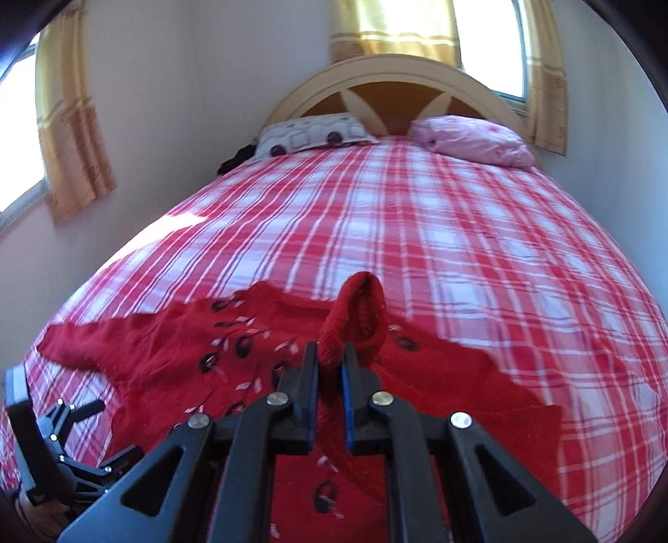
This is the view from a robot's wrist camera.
depth check: the spot at 263,148 beyond the spot at 185,151? Answer: No.
If you measured straight from the spot at 144,155 to the spot at 398,179 with a ruler, what would you get? A rough figure will do. Answer: 150 cm.
Which is more close to camera, the spot at 398,179 or the spot at 541,267? Answer: The spot at 541,267.
Distance of the spot at 538,291 relative to the spot at 185,151? A rough figure will do. Answer: 203 cm.
Which is the far one, the spot at 144,155 or the spot at 538,291? Answer: The spot at 144,155.
What's the z-distance of the spot at 143,305 from the camera? A rough figure will do. Answer: 36 cm.
